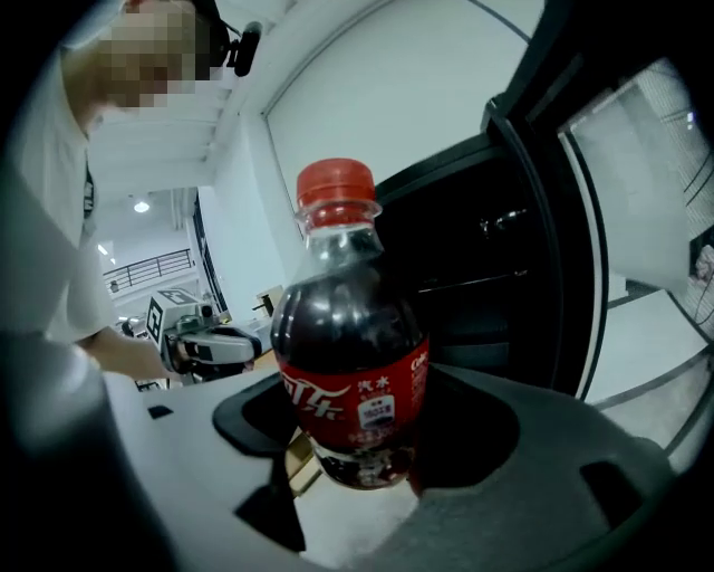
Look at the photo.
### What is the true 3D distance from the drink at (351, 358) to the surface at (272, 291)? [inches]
About 52.4 inches

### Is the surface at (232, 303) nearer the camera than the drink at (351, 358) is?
No

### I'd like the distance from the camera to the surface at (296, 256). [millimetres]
About 1153 millimetres

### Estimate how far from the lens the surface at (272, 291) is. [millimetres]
About 1210 millimetres

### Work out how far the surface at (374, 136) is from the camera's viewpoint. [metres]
About 0.687 metres

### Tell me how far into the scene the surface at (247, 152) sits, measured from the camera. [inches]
About 38.4 inches

